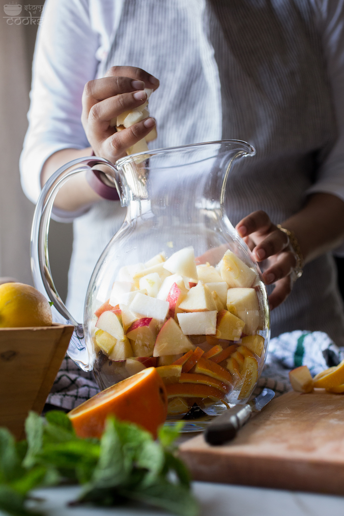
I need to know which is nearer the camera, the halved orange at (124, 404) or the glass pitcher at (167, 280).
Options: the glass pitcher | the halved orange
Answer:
the halved orange
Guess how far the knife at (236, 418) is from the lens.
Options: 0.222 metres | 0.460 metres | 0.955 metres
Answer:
0.460 metres
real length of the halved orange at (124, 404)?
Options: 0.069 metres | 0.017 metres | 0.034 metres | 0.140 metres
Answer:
0.069 metres
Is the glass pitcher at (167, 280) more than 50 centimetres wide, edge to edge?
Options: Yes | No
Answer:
No
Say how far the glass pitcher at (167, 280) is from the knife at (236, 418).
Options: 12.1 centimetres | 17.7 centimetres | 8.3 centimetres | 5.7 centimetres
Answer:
12.1 centimetres
